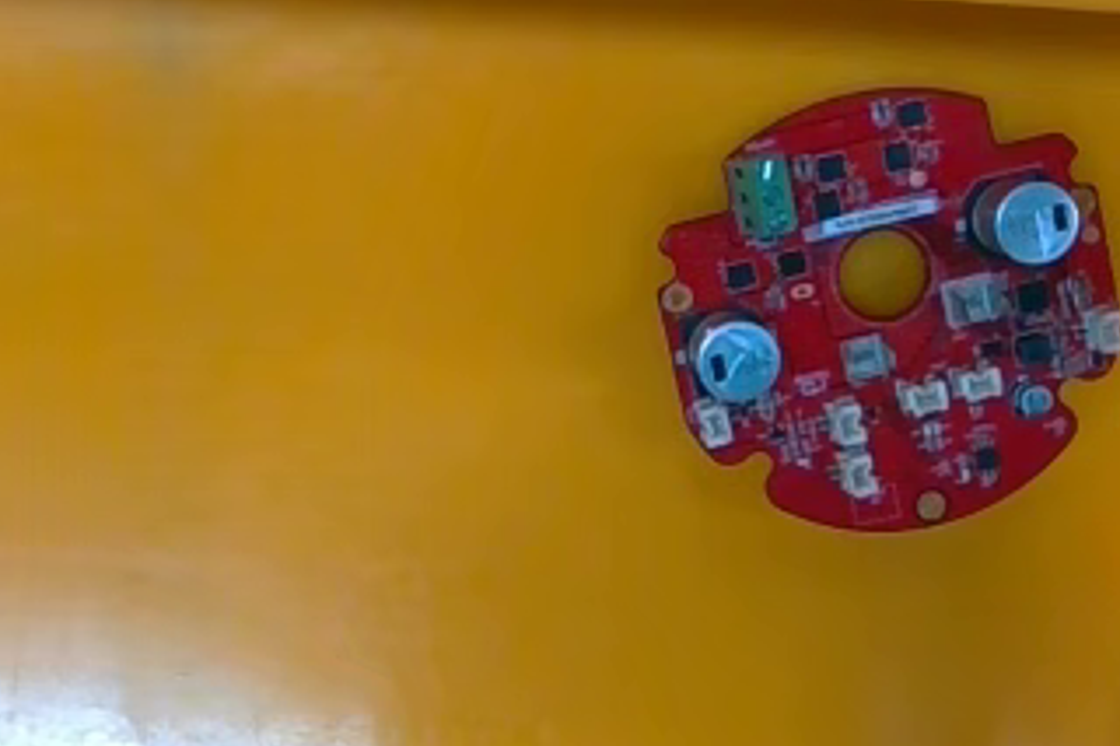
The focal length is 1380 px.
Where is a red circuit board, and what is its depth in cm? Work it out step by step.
Location: (967, 397)
Edge pixels: (673, 354), (1112, 266)
Apparent span = √((1112 − 673)² + (354 − 266)²) = 448 px
True span ≈ 9.0 cm
Distance = focal length × true span ÷ apparent span = 1380 × 9.0 ÷ 448 = 27.7 cm
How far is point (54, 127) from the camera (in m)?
0.280
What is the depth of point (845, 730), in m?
0.320
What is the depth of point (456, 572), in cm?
30.9
